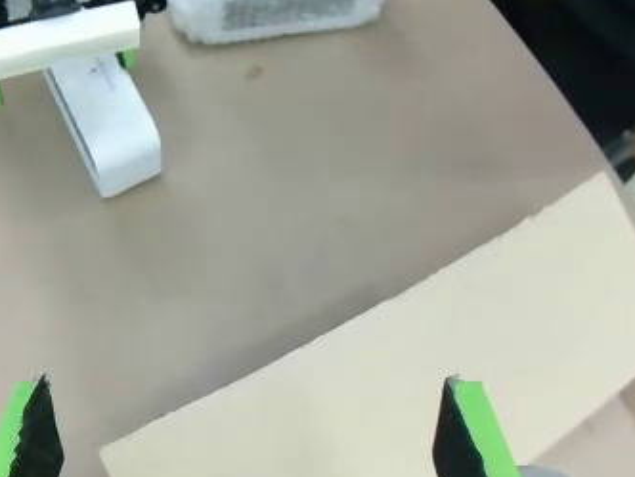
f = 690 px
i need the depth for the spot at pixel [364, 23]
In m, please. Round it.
0.58
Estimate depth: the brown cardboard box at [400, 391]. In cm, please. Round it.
35
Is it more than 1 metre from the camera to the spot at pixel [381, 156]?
No
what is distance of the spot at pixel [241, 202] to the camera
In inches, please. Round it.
20
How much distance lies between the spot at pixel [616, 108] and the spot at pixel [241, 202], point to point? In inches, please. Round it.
19
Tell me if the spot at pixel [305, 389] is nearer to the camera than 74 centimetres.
Yes
